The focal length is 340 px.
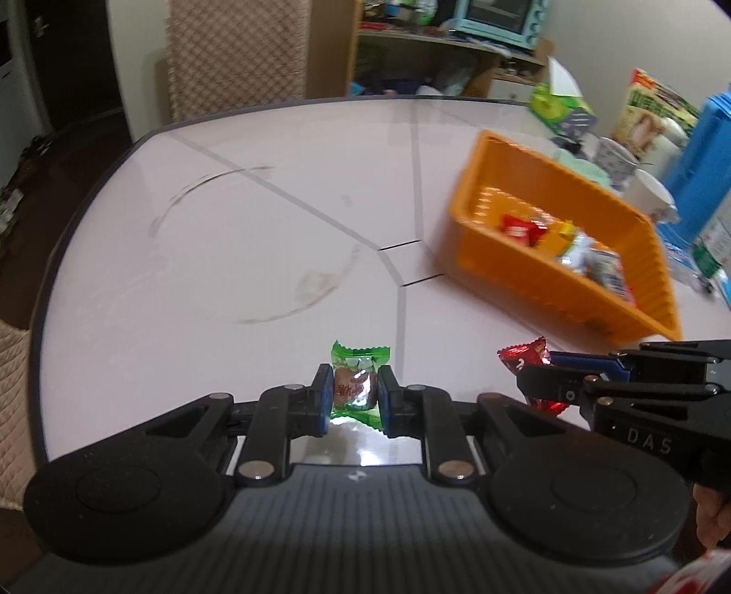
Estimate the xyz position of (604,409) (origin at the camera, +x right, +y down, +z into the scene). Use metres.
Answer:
(0.093, 0.045, 0.097)

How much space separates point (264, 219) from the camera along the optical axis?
12.85 inches

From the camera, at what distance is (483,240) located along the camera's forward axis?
27.4 cm

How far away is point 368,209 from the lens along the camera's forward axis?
0.351 meters

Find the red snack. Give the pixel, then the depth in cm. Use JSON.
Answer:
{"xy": [523, 357], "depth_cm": 17.4}

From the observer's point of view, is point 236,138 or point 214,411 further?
point 236,138

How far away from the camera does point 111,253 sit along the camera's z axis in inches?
11.03

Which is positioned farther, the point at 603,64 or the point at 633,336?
the point at 603,64

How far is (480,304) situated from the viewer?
0.964 feet

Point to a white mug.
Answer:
(653, 194)

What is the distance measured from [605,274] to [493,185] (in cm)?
18.7

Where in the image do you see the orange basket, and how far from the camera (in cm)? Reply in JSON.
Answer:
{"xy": [516, 156], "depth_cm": 37.0}

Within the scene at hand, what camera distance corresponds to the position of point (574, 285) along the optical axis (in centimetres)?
25.2

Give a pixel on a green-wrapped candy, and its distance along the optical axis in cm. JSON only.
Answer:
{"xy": [355, 383], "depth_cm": 14.8}

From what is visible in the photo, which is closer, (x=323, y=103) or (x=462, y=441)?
(x=462, y=441)

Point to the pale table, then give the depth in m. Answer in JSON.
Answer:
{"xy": [228, 256], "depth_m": 0.294}

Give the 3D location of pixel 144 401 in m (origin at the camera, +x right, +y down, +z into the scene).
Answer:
(-0.156, 0.083, 0.207)

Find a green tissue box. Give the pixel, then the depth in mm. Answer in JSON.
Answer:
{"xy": [559, 107], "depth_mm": 563}

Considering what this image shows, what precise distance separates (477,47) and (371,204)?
1.001 m

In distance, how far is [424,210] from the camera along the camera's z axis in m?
0.362

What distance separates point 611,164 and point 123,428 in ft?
2.534

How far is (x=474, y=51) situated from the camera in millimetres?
1018

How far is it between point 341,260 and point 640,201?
1.558 feet
